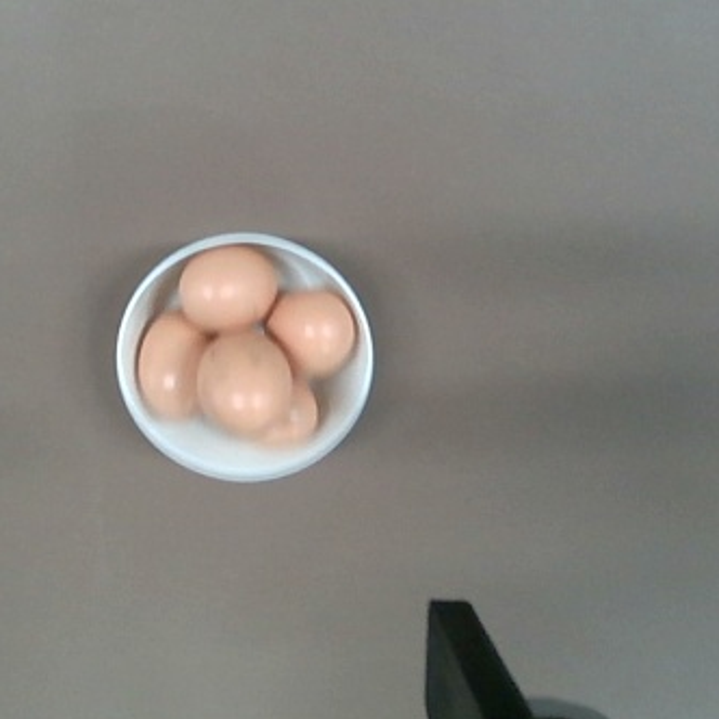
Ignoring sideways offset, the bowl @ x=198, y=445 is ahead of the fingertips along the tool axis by 9.7 inches.
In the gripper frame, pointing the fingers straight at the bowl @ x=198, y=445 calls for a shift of 0.4 inches left and 1.3 inches down.
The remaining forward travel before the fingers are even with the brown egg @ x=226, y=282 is 8.8 inches.
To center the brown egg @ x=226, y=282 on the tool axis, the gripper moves 0.2 inches right and 1.9 inches up.
